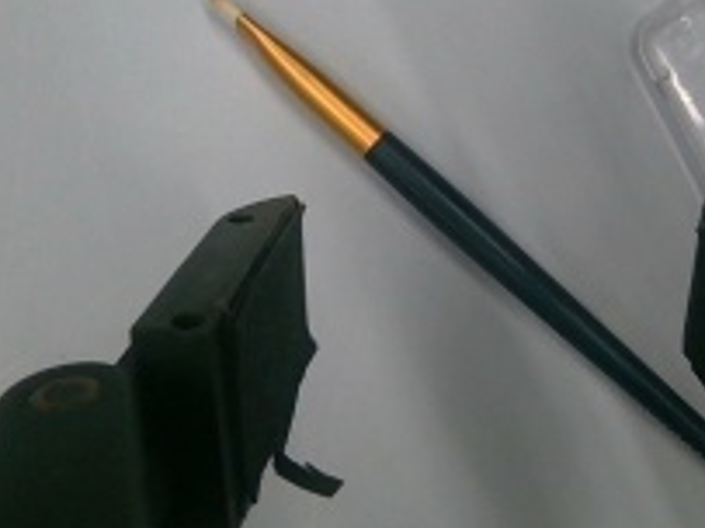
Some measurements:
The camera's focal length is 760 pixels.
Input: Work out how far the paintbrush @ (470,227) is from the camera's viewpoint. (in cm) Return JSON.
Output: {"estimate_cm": 14.1}
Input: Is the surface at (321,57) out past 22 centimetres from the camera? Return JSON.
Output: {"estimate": false}
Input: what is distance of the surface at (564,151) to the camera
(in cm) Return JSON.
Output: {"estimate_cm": 14.6}
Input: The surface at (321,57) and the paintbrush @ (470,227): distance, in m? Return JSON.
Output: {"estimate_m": 0.045}
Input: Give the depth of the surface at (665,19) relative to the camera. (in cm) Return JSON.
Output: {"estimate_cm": 14.3}
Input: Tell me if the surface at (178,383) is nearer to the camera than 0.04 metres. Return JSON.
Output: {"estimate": false}
